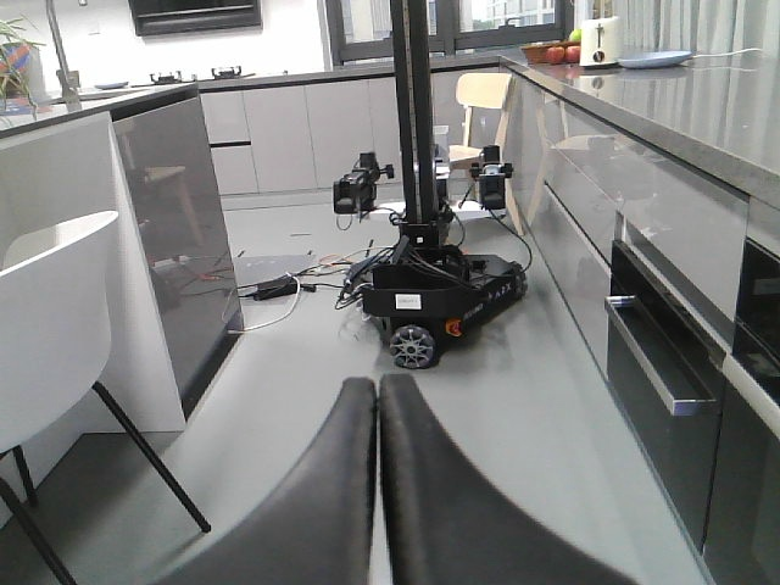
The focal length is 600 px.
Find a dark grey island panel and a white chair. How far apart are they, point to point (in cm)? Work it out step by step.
Dark grey island panel: at (172, 233), depth ≈ 178.4 cm
White chair: at (49, 330), depth ≈ 95.7 cm
Difference in the image plane ≈ 21.9 cm
Depth difference = 178.4 - 95.7 = 82.7 cm
Distance = √(difference in the image plane² + depth difference²) = √(21.9² + 82.7²) = 85.6 cm
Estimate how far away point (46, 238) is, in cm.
124.4
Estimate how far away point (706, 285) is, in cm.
92.7
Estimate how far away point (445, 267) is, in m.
2.095
